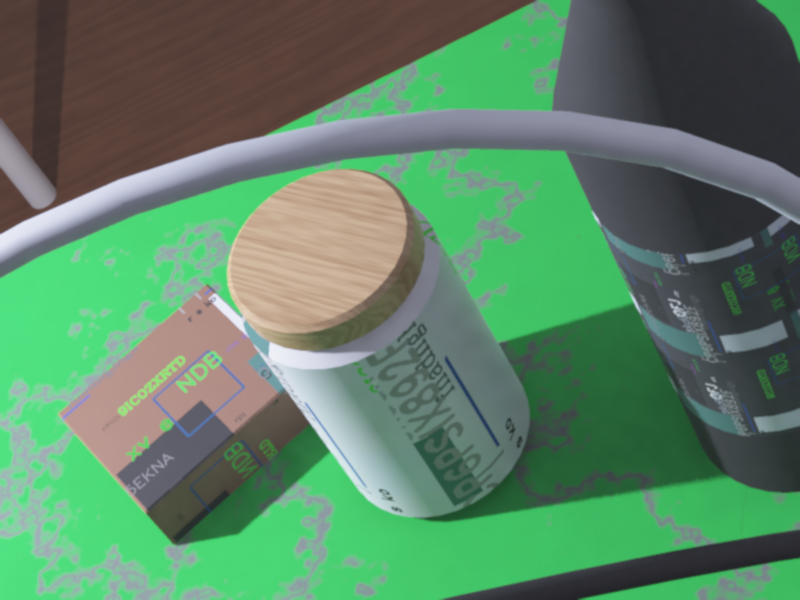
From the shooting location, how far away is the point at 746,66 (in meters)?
0.62

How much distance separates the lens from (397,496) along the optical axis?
0.80 metres

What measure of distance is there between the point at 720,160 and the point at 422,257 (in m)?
0.26

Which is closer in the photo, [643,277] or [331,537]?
[643,277]

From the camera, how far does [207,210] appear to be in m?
0.95

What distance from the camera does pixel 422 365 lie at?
29.28 inches

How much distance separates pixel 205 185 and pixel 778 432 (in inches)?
12.31

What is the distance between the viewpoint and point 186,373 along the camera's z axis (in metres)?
0.86

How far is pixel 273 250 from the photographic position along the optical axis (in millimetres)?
742

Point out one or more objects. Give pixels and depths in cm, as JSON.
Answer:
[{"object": "jar", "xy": [379, 342], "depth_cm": 72.7}]

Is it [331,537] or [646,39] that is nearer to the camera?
[646,39]

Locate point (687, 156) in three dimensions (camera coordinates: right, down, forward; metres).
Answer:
(0.064, -0.032, 0.480)

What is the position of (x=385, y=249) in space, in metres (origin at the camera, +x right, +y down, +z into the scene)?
(-0.005, -0.017, 0.725)

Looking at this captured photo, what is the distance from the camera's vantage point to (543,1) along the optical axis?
95.3 centimetres

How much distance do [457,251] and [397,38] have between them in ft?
3.77

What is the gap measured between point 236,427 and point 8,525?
118mm

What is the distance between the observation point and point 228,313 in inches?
34.44
